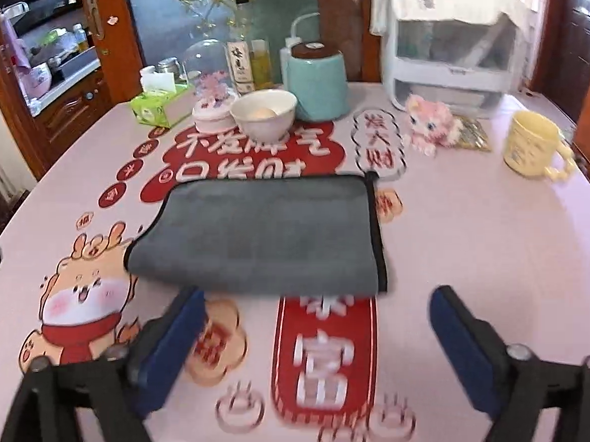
Operator: Is the yellow mug at (535,139) nearer the camera than the white bowl at (264,130), or is it the reverse?
Robot: The yellow mug
Operator: Find the distance between the pink plush toy at (434,125) and the camera. In cm, please. No need to be exact.
Robot: Roughly 44 centimeters
Operator: 6 centimeters: is the teal canister at (314,74) wider than that? (Y/N)
Robot: Y
